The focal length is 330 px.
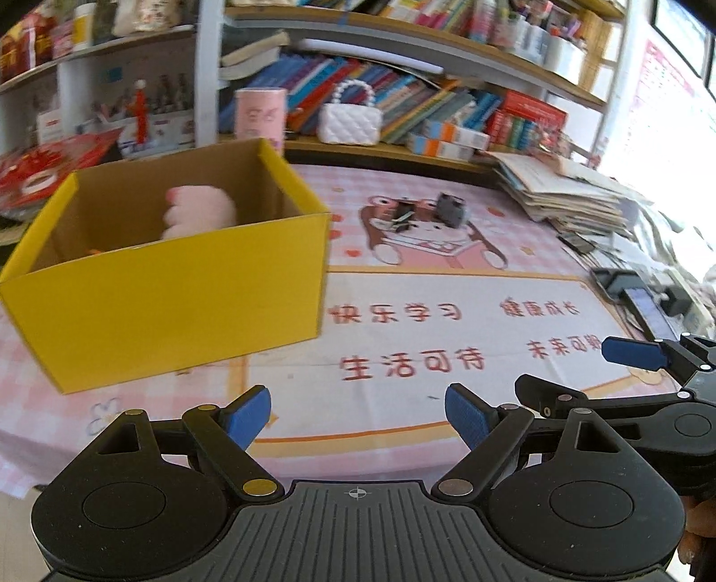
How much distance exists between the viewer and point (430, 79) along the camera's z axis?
24.74 inches

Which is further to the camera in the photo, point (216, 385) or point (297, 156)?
point (297, 156)

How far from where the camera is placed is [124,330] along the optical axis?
0.187 meters

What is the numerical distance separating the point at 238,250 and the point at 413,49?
0.743 meters

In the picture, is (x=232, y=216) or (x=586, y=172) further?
(x=586, y=172)

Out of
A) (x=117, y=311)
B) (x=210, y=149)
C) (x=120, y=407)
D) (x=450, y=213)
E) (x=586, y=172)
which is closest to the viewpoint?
(x=117, y=311)

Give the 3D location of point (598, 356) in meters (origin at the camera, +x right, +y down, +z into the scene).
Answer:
(0.289, 0.058, 0.326)

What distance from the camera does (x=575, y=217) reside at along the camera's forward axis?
0.572 meters

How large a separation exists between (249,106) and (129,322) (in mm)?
417

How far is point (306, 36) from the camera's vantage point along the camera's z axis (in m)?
0.538

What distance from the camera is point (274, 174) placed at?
299mm

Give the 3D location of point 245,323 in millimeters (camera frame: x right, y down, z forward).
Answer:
(-85, 11, 237)

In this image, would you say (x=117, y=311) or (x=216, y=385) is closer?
(x=117, y=311)

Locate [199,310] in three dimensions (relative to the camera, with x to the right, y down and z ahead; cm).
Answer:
(-10.8, 0.1, 20.8)

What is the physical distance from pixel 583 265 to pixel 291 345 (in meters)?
0.525

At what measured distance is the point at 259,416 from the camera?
4.78 inches

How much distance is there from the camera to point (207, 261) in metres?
0.187

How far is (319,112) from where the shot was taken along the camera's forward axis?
616 millimetres

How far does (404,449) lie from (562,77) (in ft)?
2.685

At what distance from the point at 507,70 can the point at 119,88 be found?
1.059 meters

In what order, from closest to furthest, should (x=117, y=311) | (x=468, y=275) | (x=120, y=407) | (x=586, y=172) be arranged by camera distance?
(x=117, y=311), (x=120, y=407), (x=468, y=275), (x=586, y=172)

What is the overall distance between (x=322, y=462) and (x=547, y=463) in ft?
0.566

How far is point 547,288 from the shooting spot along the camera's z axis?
0.417 m
